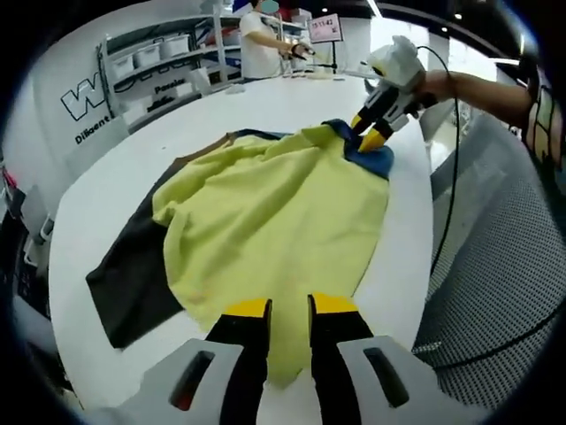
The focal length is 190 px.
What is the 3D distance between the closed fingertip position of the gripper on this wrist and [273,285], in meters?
0.038

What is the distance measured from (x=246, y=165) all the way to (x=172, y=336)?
25.0cm

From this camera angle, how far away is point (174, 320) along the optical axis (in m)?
0.145

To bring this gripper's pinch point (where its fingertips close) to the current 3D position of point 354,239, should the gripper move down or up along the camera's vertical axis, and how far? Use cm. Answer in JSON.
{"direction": "up", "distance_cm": 2.3}

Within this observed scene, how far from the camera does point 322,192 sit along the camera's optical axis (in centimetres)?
23.3

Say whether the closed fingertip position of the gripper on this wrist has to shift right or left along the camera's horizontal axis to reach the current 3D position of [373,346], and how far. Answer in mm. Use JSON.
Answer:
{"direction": "right", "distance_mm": 35}

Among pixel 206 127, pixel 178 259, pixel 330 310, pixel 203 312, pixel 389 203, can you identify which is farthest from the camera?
pixel 206 127

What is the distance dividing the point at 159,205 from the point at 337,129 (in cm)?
30.7

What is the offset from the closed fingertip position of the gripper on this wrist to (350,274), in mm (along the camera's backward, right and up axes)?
(-34, 60, -6)

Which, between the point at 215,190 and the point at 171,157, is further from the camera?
the point at 171,157

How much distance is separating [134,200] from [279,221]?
14.10 inches

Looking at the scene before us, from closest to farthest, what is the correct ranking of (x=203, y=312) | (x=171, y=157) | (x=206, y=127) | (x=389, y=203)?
1. (x=203, y=312)
2. (x=389, y=203)
3. (x=171, y=157)
4. (x=206, y=127)

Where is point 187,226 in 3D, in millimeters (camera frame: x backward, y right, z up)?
(-196, -116, -16)

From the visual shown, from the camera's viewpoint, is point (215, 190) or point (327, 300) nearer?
point (327, 300)

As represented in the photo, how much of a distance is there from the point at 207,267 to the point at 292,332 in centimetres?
10.1

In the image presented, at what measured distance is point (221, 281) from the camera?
0.165 metres

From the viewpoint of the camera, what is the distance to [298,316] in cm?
13.8

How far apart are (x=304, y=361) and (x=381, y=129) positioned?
315mm

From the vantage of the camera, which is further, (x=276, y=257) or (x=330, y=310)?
(x=276, y=257)

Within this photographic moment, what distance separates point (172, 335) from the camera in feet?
0.436

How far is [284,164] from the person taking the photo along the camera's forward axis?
254mm

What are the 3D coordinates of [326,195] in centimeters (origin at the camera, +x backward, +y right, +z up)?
(-23.0, 4.9, 2.1)

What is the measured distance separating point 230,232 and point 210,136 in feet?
1.331

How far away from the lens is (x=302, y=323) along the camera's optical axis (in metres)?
0.133

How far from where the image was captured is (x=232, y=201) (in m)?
0.225

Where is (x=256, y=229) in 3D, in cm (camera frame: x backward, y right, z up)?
(-20.1, -3.4, -1.9)

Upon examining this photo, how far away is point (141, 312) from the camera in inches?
5.68
